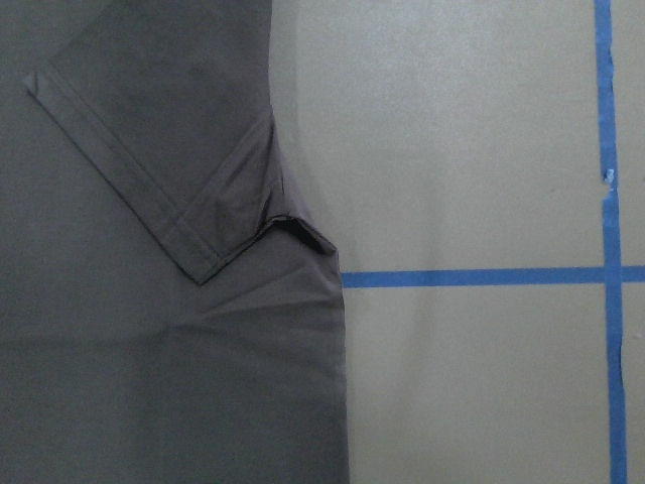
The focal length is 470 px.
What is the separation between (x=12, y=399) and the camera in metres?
0.295

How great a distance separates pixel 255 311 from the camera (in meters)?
0.286

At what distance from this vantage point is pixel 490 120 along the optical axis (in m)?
0.287

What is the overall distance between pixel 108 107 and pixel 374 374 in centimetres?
23.8

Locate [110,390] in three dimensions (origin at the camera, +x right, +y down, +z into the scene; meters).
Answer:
(-0.133, 0.094, 0.291)

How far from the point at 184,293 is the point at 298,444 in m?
0.116

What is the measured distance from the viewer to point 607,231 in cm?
28.0

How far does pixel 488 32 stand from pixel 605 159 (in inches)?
4.15

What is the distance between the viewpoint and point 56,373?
29.3cm

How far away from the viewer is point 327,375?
0.285m

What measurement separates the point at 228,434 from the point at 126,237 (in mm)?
138

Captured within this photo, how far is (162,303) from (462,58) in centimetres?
24.0

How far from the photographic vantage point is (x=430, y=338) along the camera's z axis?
0.284 metres

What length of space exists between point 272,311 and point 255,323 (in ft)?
0.042

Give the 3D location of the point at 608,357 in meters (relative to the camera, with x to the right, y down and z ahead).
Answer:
(0.170, 0.070, 0.278)

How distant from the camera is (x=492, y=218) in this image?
0.285 m

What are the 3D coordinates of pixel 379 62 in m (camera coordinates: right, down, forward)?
(0.035, -0.112, 0.291)

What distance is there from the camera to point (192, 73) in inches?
11.63
